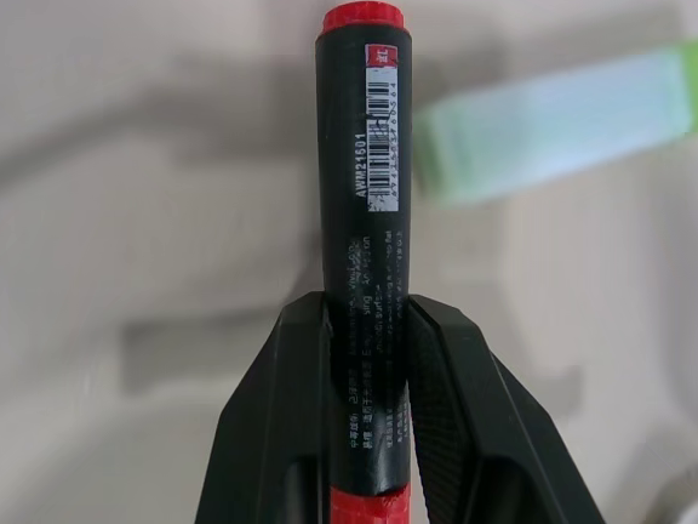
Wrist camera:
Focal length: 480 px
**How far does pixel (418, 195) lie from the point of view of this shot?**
10.7 cm.

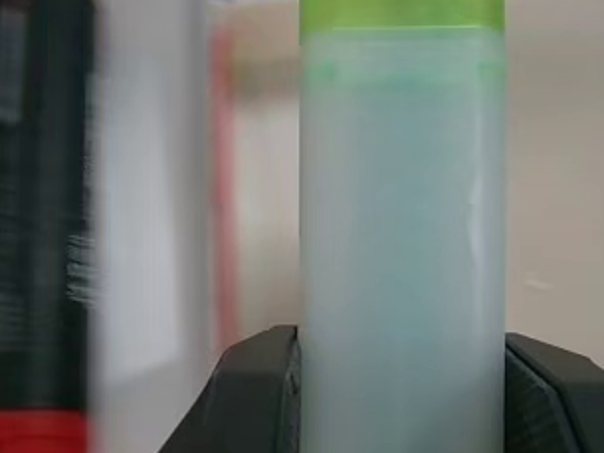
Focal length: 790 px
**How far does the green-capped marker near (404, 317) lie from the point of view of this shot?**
8.7 cm.

